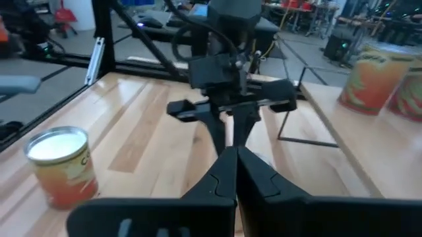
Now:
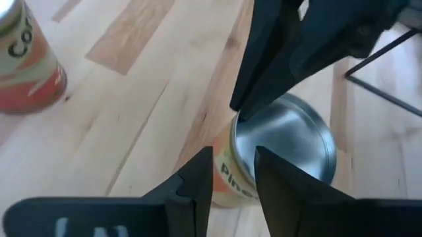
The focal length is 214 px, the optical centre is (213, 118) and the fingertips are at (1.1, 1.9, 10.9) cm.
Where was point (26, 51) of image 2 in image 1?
[86, 162]
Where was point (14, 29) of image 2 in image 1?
[83, 153]
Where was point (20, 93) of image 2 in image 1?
[76, 190]
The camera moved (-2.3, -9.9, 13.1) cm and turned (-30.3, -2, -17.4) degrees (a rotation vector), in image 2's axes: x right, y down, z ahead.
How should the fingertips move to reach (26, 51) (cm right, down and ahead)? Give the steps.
Same point in image 1: (86, 162)
Lens distortion: small
Corrected for the turn = (86, 162) rotated by (30.3, 2, 17.4) degrees = (96, 5)
Disparity in x = 96 - 26 = 70 px
Pixels from centre = 96 - 213 = -117 px
Depth = (focal length × move right - pixels from centre × move ahead) / disparity = (214 × (-2.3) - (-117) × 13.1) / 70 = (-492.2 - (-1532.7)) / 70 = 1040.5 / 70 = 14.9 cm
Right of the camera ≈ -13.2 cm
Down from the camera ≈ -4.8 cm
From the fingertips = (right, down, depth) - fingertips = (-13.2, -4.8, 14.9) - (1.1, 1.9, 10.9) = (-14.3, -6.7, 4.0) cm
Is that point where the fingertips would close? no
